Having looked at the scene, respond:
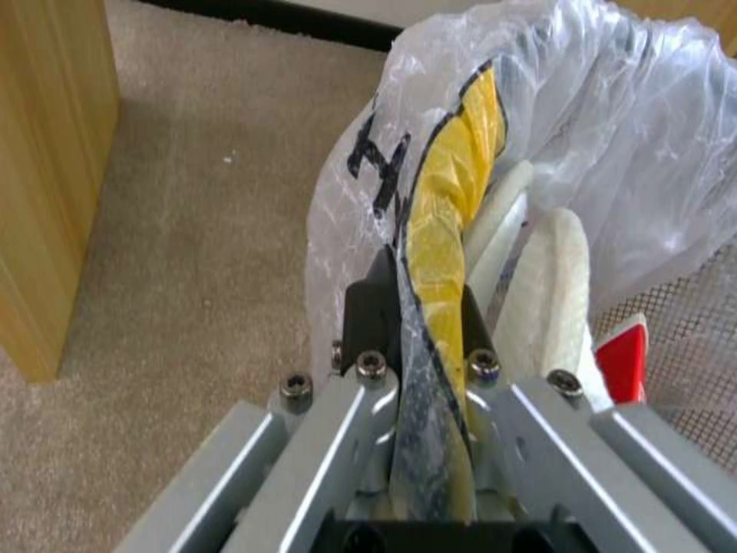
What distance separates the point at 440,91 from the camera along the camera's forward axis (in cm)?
13.4

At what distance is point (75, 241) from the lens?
0.443 metres

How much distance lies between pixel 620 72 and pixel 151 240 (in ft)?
1.759

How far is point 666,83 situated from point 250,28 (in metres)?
0.878

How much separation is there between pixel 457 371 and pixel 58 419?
1.468 feet

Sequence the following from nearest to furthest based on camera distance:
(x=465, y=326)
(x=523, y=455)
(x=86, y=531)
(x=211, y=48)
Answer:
(x=523, y=455), (x=465, y=326), (x=86, y=531), (x=211, y=48)

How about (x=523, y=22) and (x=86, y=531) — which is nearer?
(x=523, y=22)

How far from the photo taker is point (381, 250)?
0.432ft

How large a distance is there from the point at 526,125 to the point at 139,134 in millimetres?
631

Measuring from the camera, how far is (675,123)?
0.186 meters

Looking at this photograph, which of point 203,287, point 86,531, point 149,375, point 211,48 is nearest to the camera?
point 86,531

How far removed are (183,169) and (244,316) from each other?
23.3 cm

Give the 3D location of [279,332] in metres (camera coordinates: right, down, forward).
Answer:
(-0.115, 0.052, 0.496)

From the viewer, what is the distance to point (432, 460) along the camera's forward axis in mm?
97

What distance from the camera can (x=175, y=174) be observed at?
579 millimetres

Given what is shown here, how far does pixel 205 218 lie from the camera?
0.554m

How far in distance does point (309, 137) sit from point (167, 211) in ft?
0.928

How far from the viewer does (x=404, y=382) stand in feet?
0.334

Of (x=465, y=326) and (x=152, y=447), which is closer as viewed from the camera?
(x=465, y=326)

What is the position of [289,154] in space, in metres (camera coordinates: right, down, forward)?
(-0.139, -0.170, 0.676)

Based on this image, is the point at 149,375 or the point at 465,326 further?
the point at 149,375

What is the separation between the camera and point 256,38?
84.9 centimetres

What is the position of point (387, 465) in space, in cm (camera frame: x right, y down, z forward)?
(0.6, 3.7, 10.0)
